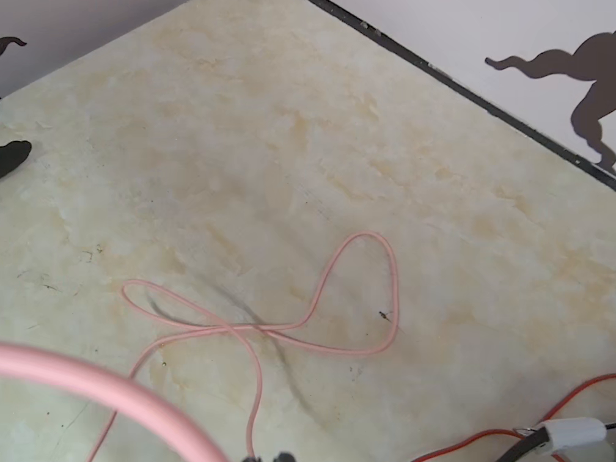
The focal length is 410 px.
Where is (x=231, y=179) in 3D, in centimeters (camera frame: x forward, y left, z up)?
(47.0, 9.1, 5.6)

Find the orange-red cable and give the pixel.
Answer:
[423,460]

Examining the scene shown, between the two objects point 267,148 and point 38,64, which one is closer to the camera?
point 267,148

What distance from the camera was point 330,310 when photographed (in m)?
0.395

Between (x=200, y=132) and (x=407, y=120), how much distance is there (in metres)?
0.258

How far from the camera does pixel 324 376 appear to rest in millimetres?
363

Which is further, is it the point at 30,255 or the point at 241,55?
the point at 241,55

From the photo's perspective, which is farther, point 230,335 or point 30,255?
point 30,255

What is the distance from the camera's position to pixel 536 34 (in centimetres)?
51.0

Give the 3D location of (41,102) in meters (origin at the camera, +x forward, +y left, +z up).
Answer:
(0.519, 0.358, 0.160)

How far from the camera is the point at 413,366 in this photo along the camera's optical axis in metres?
0.373

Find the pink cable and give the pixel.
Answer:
(16, 349)

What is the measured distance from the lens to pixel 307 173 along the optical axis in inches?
18.89

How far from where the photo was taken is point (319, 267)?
419mm

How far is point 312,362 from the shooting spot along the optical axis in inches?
14.51

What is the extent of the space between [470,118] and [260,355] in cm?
38.0

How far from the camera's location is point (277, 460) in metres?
0.094

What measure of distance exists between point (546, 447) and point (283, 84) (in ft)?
1.508

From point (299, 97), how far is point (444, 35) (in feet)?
0.706
